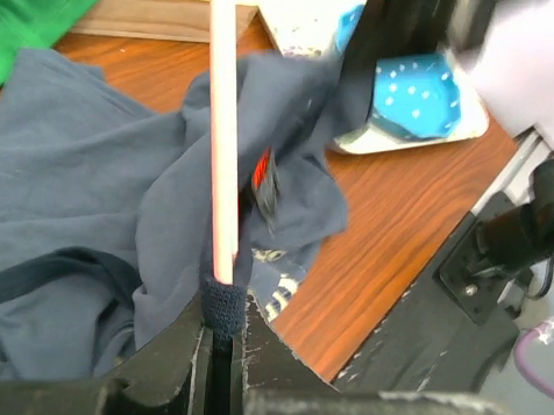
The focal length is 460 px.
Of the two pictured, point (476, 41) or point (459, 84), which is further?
point (459, 84)

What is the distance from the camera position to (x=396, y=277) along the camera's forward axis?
0.445 metres

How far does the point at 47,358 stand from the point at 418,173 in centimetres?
43.2

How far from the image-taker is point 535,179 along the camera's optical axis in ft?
1.481

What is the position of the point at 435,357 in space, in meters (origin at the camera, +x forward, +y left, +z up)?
(0.418, -0.145, -0.138)

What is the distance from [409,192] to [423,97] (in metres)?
0.146

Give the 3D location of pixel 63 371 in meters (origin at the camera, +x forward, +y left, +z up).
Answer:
(0.236, 0.115, -0.089)

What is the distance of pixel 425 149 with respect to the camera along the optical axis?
22.15 inches

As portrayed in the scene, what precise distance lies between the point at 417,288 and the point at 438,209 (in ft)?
0.382

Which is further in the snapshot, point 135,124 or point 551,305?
point 551,305

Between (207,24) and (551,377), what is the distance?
1.639ft

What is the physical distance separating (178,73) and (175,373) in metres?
0.387

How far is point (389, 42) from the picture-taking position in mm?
296

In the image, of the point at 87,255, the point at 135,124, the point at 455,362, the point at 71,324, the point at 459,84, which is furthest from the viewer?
the point at 459,84

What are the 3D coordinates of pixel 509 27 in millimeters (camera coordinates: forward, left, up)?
(675, -335, 261)

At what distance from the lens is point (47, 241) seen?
0.915 ft

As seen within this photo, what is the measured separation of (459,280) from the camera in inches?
18.67

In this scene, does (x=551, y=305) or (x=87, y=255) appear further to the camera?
(x=551, y=305)

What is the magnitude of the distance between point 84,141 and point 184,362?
0.908 feet

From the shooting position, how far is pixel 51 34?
34.9 centimetres

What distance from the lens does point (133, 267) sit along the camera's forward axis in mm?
297

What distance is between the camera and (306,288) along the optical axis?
1.271 feet

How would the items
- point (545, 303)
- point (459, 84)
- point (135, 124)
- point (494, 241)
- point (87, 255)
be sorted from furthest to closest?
point (459, 84)
point (545, 303)
point (494, 241)
point (135, 124)
point (87, 255)
